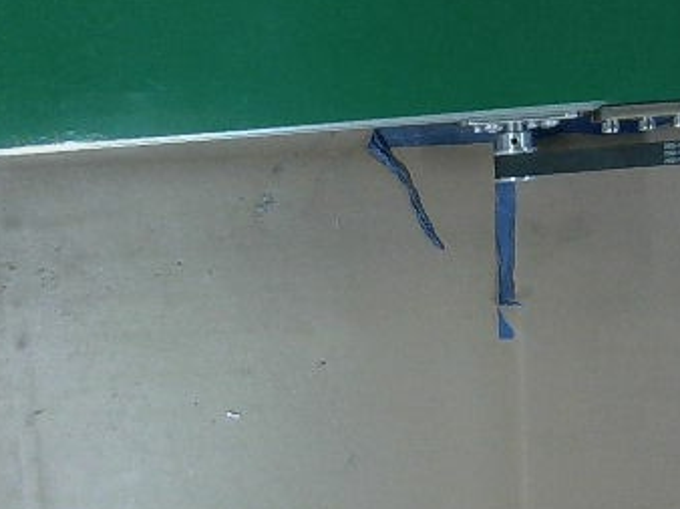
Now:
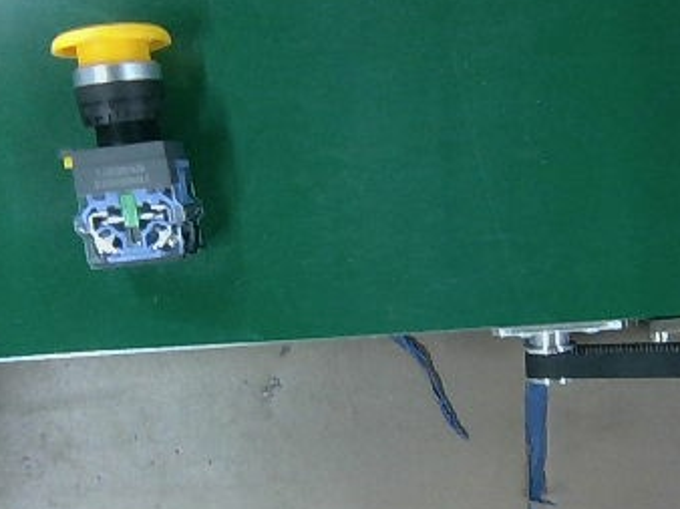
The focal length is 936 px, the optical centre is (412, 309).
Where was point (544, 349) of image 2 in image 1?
[510, 149]
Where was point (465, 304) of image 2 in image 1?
[438, 95]
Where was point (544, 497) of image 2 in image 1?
[512, 301]
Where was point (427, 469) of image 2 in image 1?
[407, 278]
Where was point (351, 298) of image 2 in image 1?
[336, 90]
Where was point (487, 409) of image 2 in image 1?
[461, 222]
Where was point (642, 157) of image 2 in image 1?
out of view
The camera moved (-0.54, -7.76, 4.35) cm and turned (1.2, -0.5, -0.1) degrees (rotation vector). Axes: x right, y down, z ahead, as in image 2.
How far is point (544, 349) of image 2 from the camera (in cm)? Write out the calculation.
Match in image 1: (510, 149)
Lens distortion: small
Corrected for the turn = (510, 149) rotated by (-1.2, 0.5, 0.1) degrees = (518, 169)
Parallax in y = 169 − 349 = -180 px
Pixels from centre = 169 − 309 = -140 px
Depth = (focal length × move down − pixels from centre × move ahead) / parallax = (936 × (-7.76) − (-140) × 4.35) / (-180) = (-7263.36 − (-609)) / (-180) = -6654.36 / (-180) = 37.0 cm
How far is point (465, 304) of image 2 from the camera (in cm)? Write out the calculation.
Match in image 1: (438, 95)
Lens distortion: small
Corrected for the turn = (438, 95) rotated by (-1.2, 0.5, 0.1) degrees = (446, 116)
Parallax in y = 116 − 304 = -188 px
Pixels from centre = 116 − 309 = -193 px
Depth = (focal length × move down − pixels from centre × move ahead) / parallax = (936 × (-7.76) − (-193) × 4.35) / (-188) = (-7263.36 − (-839.55)) / (-188) = -6423.81 / (-188) = 34.2 cm
